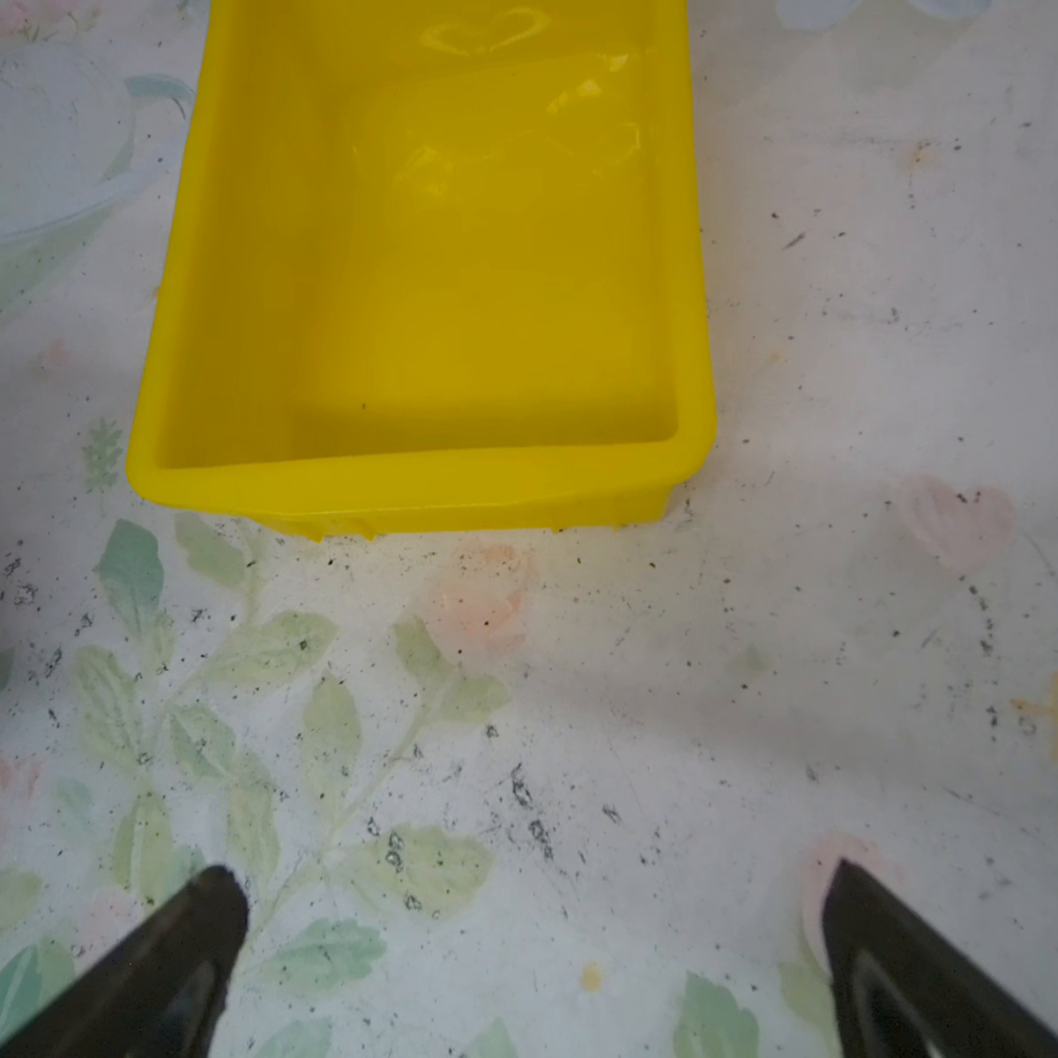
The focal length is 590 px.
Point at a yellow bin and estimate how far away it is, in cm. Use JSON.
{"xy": [431, 354], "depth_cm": 25.9}
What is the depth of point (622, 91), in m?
0.271
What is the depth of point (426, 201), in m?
0.277
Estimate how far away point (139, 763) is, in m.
0.245
